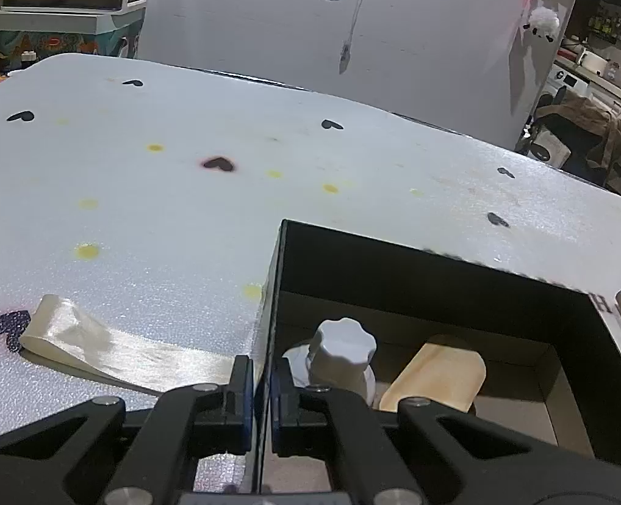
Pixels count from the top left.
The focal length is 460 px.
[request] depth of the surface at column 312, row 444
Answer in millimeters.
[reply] 91 mm
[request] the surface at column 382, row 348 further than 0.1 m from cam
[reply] yes
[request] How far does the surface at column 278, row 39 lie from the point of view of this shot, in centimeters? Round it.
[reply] 111 cm
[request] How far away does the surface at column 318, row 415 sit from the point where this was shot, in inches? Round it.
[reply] 4 in
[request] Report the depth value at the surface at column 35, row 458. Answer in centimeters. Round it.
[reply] 7 cm
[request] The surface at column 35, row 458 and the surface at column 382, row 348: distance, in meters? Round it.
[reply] 0.21 m
